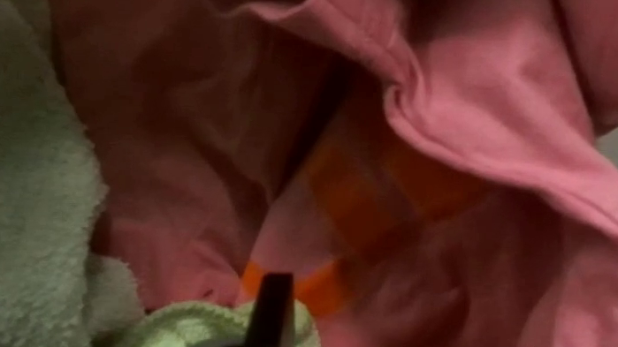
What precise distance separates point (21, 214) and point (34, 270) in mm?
17

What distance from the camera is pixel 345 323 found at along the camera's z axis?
7.96 inches

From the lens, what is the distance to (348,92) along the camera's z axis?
18.9 centimetres

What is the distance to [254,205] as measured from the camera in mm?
200

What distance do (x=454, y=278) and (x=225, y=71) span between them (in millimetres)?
92

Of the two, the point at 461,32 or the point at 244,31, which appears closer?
the point at 461,32

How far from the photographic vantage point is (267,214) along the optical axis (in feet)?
0.652

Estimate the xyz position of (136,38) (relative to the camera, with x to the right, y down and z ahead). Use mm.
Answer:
(-49, -39, 192)

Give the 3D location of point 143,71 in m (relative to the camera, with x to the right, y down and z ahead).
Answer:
(-0.048, -0.029, 0.193)

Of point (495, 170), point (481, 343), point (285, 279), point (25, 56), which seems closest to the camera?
point (495, 170)

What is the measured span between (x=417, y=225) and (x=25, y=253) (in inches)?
4.25

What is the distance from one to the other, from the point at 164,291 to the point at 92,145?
1.95 inches

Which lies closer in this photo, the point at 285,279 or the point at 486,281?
the point at 285,279

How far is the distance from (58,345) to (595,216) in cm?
13.5

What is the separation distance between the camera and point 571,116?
13.5cm

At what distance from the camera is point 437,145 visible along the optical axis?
0.426 feet

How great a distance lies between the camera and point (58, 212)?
17.7cm

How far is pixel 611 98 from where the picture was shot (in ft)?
0.477

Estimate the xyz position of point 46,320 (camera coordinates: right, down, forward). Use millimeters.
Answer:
(-67, 38, 168)

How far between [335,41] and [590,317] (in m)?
0.076

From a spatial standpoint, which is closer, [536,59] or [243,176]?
[536,59]

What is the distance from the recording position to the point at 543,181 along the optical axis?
12.2cm

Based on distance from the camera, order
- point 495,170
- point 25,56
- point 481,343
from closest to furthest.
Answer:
point 495,170
point 25,56
point 481,343
